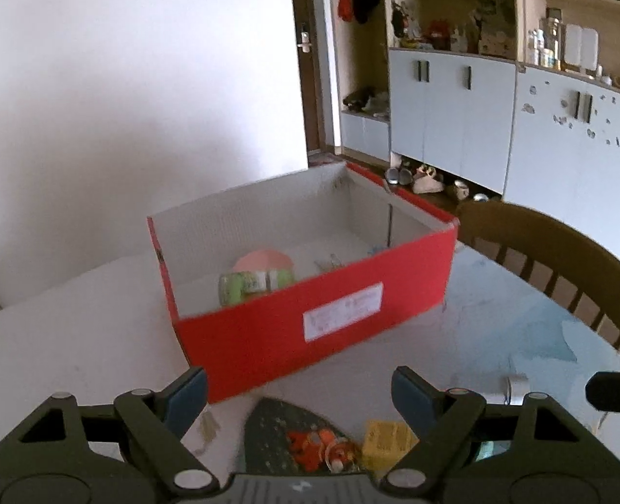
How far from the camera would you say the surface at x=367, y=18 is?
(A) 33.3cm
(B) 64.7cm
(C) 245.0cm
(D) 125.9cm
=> C
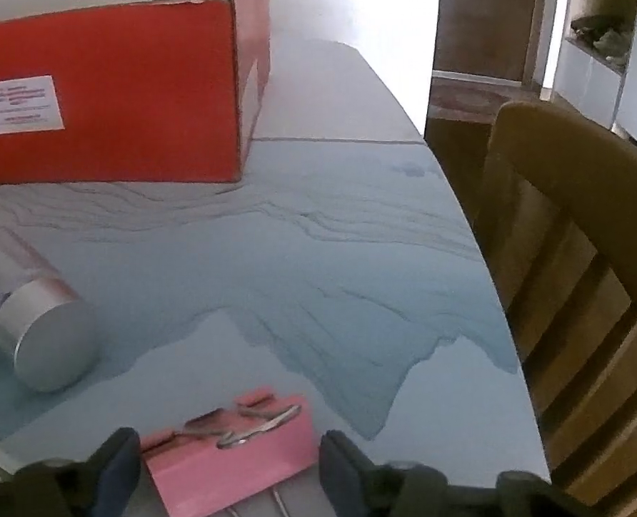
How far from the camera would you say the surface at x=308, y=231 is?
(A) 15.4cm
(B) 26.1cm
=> B
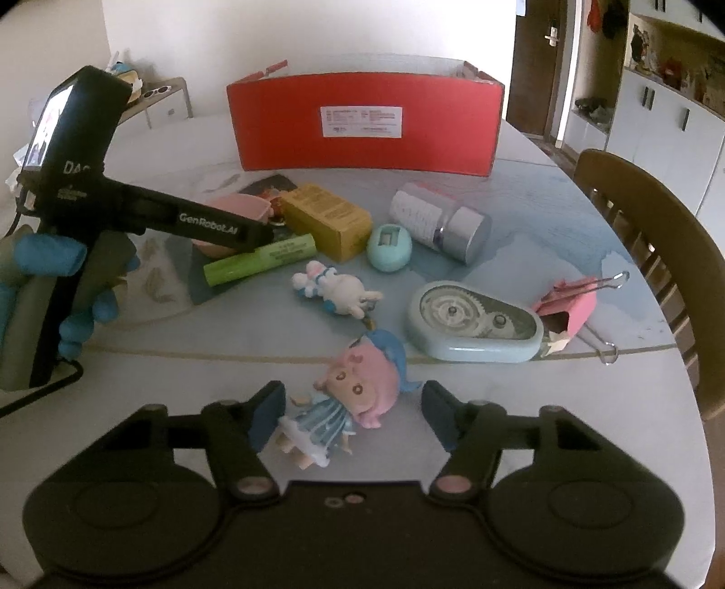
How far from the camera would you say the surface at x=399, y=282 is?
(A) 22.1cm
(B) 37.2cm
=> A
